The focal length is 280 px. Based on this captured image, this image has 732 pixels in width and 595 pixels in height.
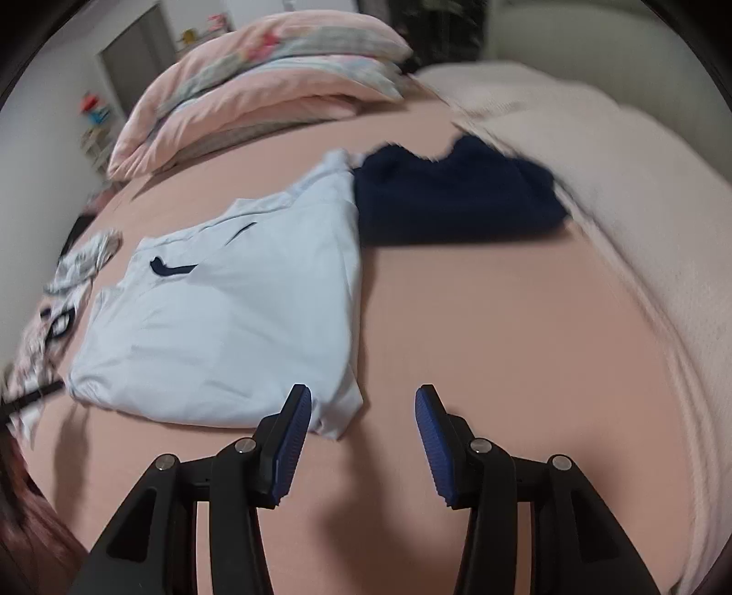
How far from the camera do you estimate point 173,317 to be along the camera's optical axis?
196 mm

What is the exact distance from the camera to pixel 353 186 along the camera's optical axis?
234 mm

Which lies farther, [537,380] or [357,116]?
[357,116]

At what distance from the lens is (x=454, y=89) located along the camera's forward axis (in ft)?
1.543

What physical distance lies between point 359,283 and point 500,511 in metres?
0.160

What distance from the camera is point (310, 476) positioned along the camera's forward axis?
5.27 inches

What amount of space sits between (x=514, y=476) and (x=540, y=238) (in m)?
0.210

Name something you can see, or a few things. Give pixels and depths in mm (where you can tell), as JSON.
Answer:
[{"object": "beige blanket", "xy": [641, 206]}, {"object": "folded navy garment", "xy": [458, 197], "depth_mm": 207}, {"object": "t-shirt", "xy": [229, 330], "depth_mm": 178}]

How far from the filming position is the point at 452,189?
212mm

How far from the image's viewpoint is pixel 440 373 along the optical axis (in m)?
0.154

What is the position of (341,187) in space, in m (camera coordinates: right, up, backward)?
(-0.020, 0.118, -0.233)

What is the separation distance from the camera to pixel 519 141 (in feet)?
0.912

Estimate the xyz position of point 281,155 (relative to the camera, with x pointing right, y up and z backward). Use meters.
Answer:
(-0.144, 0.284, -0.416)

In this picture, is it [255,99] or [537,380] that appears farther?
[255,99]

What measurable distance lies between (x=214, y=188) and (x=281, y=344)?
0.400 meters

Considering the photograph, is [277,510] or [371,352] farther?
[371,352]

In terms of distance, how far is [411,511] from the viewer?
0.115m

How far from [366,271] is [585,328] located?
16.4 cm
